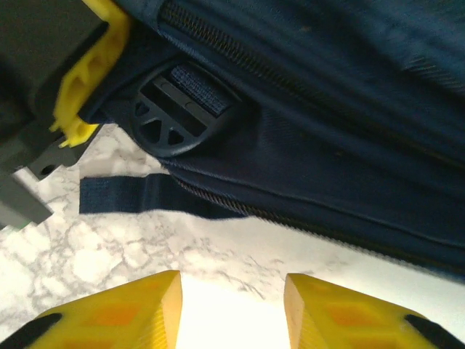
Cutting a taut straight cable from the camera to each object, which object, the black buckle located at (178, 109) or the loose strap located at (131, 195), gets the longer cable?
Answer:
The loose strap.
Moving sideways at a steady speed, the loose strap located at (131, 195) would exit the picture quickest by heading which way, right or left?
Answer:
Left.
